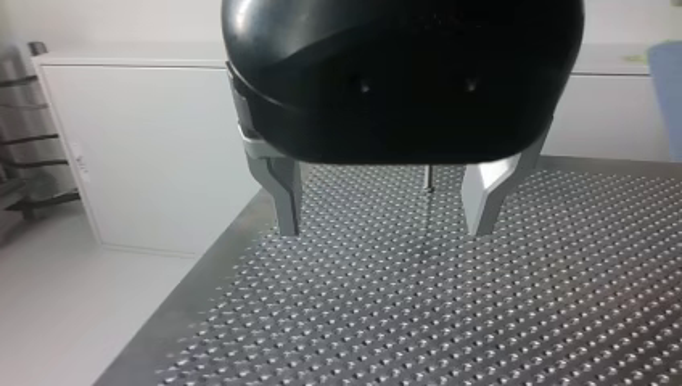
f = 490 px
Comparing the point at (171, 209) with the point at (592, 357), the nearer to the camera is the point at (592, 357).
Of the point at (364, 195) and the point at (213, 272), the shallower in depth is the point at (213, 272).
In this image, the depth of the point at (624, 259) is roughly 56.0 centimeters.
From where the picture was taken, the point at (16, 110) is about 211.0 centimeters away.
